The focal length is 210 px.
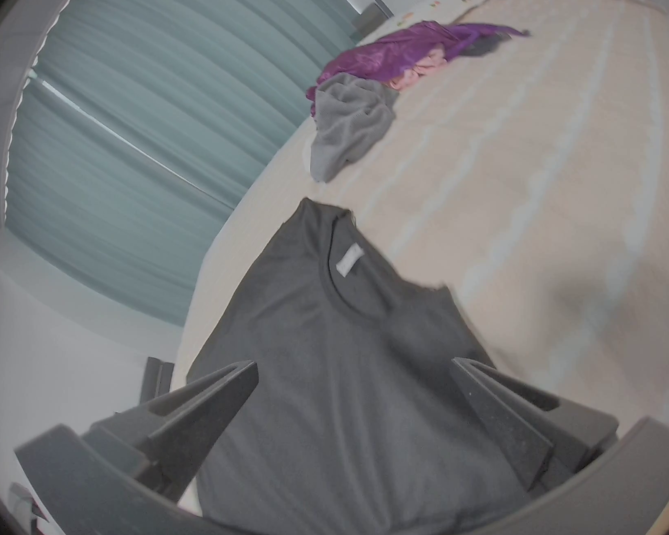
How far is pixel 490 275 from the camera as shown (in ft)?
0.39

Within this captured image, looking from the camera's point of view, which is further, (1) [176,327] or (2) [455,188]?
(1) [176,327]

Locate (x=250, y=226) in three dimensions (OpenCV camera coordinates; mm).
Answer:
(-271, -130, 648)

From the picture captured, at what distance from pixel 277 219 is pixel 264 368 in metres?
0.33

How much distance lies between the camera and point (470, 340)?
107mm

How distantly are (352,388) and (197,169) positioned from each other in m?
1.69

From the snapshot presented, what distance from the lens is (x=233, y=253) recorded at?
2.163 ft

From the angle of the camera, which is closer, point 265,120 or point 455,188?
point 455,188

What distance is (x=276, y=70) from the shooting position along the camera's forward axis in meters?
1.01

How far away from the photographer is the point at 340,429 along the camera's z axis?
137 mm

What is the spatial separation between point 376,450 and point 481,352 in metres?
0.09

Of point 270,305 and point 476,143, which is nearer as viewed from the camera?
point 476,143

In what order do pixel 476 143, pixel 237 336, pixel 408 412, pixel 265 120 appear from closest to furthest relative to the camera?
pixel 408 412 < pixel 476 143 < pixel 237 336 < pixel 265 120

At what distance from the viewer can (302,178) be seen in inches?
18.72

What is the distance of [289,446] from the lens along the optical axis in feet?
0.54

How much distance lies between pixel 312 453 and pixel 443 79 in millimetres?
530

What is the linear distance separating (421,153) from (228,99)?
1487 mm

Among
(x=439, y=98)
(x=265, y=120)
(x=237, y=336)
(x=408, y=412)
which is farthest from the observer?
(x=265, y=120)

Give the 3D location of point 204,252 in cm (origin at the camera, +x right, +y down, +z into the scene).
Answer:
(-114.4, -12.4, 169.3)

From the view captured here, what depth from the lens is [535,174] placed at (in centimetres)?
11.1

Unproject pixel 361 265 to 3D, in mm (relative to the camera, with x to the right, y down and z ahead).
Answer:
(26, -1, 200)

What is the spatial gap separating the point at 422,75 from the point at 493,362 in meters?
0.50

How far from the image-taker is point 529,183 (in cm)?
11.4
